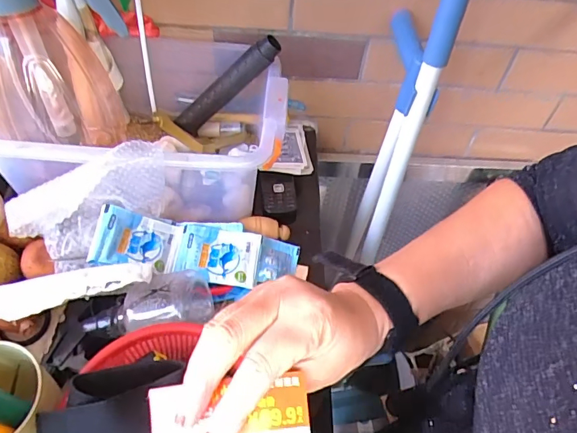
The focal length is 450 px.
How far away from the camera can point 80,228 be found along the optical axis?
0.466m

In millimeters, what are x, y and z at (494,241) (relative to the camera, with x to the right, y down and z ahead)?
(160, 19, 348)

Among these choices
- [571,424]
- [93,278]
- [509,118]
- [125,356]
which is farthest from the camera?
[509,118]

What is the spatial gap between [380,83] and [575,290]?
471 mm

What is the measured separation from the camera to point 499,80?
62.0cm

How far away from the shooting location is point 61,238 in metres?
0.458

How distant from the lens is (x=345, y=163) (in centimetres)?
71.2

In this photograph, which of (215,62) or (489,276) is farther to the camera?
(215,62)

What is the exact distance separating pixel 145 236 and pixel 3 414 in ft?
0.688

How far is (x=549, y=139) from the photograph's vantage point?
69.5 cm

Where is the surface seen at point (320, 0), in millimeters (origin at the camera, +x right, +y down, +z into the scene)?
(39, -269, 558)

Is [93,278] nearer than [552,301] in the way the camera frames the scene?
No

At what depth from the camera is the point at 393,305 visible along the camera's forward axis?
316 mm

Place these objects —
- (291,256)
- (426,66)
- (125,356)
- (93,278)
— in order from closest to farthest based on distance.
(93,278) < (125,356) < (426,66) < (291,256)

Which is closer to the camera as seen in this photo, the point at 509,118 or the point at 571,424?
the point at 571,424

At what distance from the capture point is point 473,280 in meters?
0.349

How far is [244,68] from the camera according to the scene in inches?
21.57

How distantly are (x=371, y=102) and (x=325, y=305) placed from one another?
47.6 centimetres

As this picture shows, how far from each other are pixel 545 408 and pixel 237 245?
34.1 centimetres

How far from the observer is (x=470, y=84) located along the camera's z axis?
24.90 inches

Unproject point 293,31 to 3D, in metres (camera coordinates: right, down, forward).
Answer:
(0.007, -0.242, 0.587)

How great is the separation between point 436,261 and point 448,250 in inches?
0.61

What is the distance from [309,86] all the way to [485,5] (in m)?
0.240
